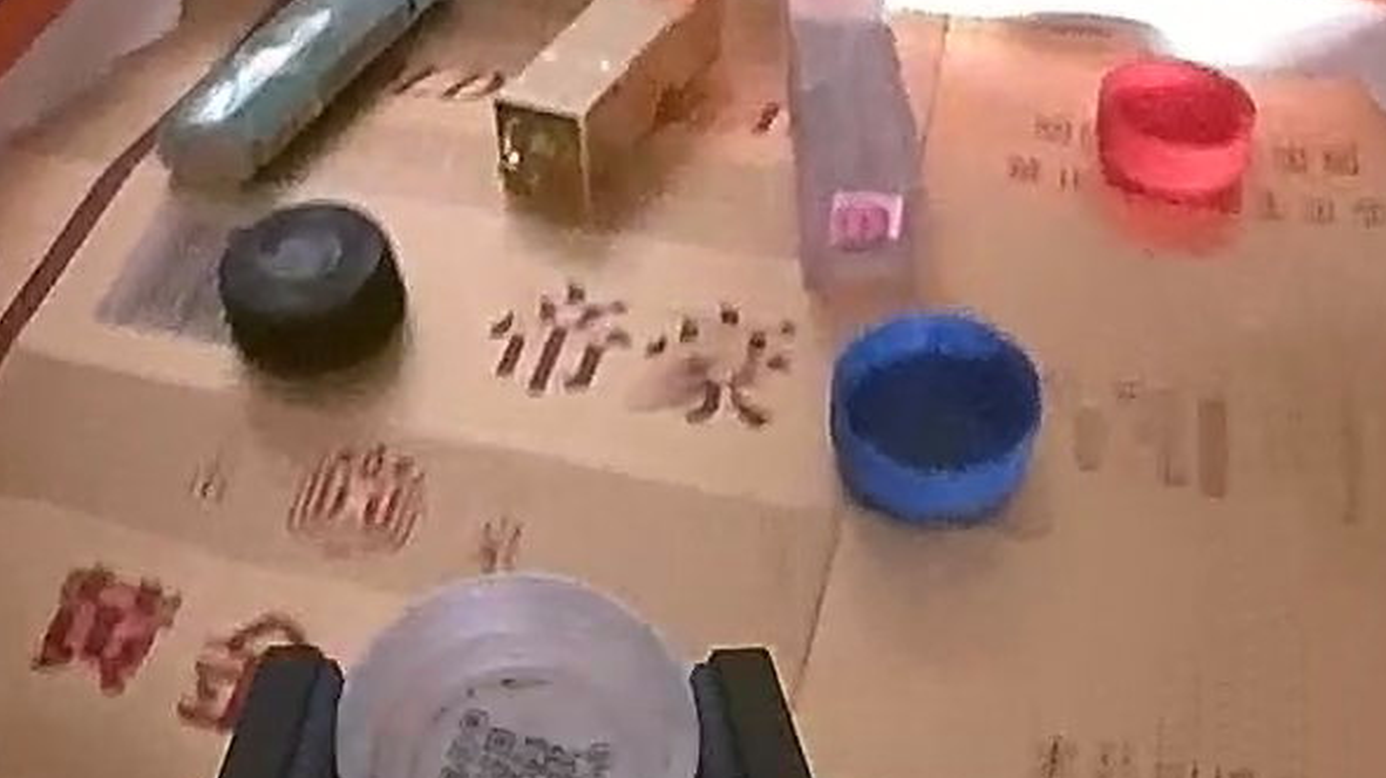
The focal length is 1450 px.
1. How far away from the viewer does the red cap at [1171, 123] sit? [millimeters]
246mm
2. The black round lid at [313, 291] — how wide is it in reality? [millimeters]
29mm
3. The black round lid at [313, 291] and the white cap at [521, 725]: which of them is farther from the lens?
The black round lid
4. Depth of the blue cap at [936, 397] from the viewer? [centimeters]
20.3cm
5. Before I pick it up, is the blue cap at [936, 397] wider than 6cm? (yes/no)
No
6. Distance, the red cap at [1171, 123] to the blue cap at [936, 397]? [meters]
0.086m
